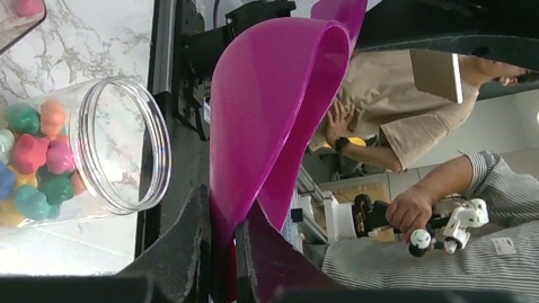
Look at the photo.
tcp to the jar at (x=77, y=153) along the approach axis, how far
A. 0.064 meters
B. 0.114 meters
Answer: A. 0.064 meters
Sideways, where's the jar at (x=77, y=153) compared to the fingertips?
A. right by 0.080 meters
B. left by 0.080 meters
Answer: B. left by 0.080 meters
